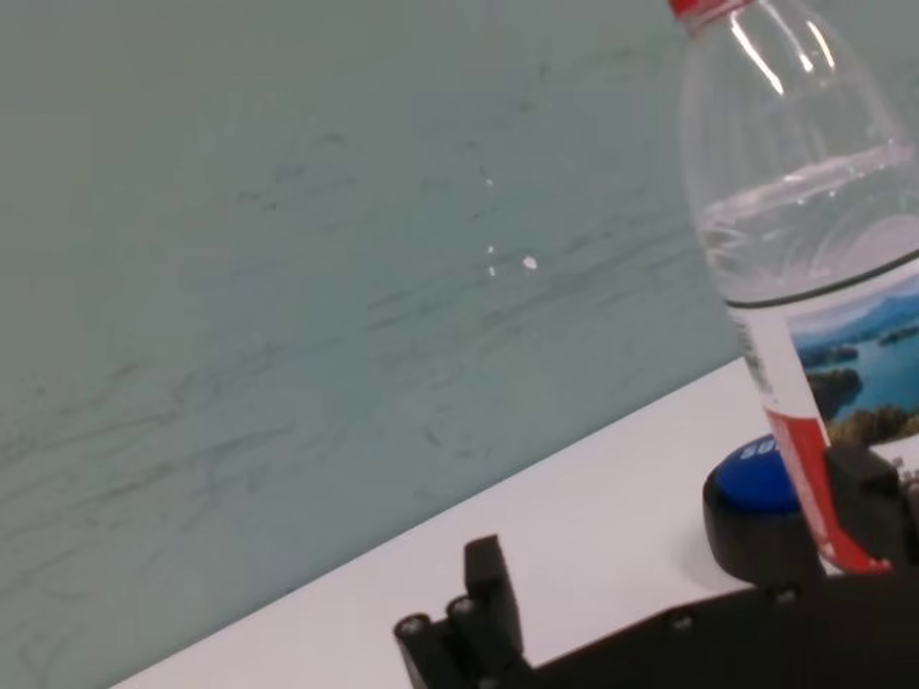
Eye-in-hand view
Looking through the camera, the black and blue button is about 32.8 centimetres away.
